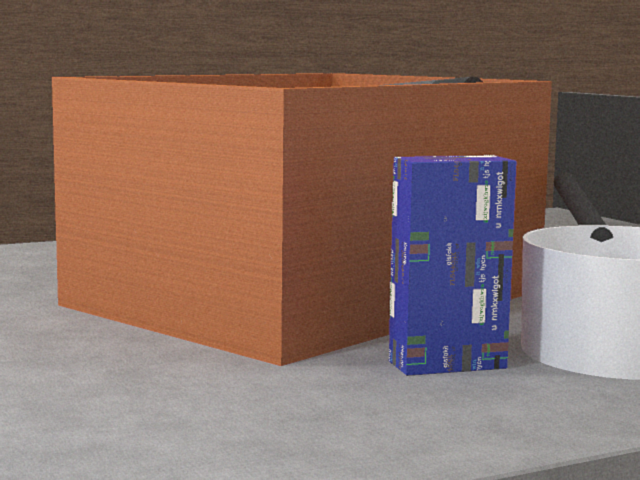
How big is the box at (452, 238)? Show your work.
Real size ≈ 17.0 cm
Edges: (449, 372), (455, 156)
Apparent size = sqrt((455 - 449)^2 + (372 - 156)^2) = 216 px
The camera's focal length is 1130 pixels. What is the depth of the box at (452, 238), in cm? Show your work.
Distance = focal length * real size / apparent size = 1130 * 17.0 / 216 = 88.9 cm
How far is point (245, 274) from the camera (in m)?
0.92
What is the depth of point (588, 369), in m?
0.89
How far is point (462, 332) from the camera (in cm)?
88.6
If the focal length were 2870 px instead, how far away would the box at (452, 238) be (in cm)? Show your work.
Distance = focal length * real size / apparent size = 2870 * 17.0 / 216 = 225.9 cm
